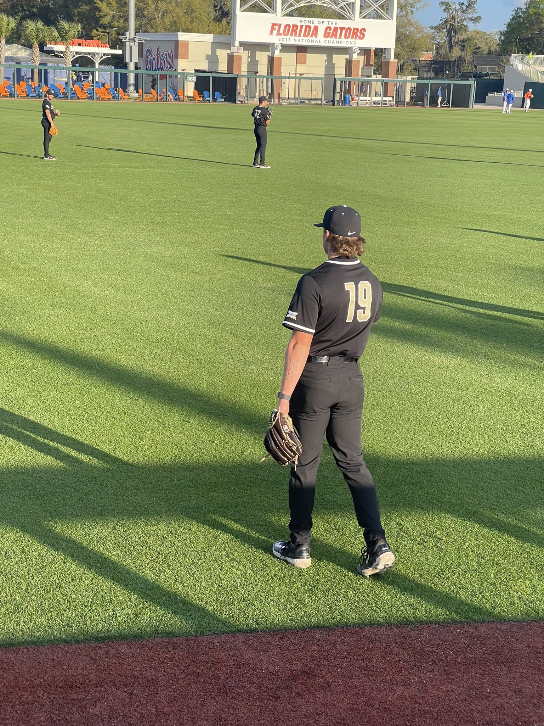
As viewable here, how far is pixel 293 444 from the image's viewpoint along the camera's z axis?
4.13 m

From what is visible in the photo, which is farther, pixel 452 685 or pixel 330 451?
pixel 330 451

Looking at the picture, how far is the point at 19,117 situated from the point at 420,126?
71.1ft

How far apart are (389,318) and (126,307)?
3.22m

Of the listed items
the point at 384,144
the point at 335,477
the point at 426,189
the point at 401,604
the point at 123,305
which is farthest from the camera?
the point at 384,144

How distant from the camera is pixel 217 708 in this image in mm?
3383

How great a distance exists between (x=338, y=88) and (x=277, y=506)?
2893 inches

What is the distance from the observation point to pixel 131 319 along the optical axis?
29.4 ft

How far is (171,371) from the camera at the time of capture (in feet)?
24.5

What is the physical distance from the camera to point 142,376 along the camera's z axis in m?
7.31

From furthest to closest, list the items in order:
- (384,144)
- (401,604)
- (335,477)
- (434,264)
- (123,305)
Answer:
(384,144)
(434,264)
(123,305)
(335,477)
(401,604)

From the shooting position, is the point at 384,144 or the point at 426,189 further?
the point at 384,144

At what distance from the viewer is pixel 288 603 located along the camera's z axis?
13.7ft

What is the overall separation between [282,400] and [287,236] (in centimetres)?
1008

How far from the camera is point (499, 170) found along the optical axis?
2450 cm

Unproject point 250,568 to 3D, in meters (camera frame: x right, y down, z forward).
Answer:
(-0.13, 1.20, 4.50)

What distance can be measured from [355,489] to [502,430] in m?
2.52

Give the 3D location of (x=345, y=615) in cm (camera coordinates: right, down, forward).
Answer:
(39, 134, 410)

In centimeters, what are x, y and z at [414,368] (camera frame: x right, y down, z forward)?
(144, 5, 781)

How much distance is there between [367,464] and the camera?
577 centimetres

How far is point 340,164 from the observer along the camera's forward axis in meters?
24.5

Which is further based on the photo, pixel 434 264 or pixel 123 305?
pixel 434 264

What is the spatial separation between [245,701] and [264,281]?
7.79m
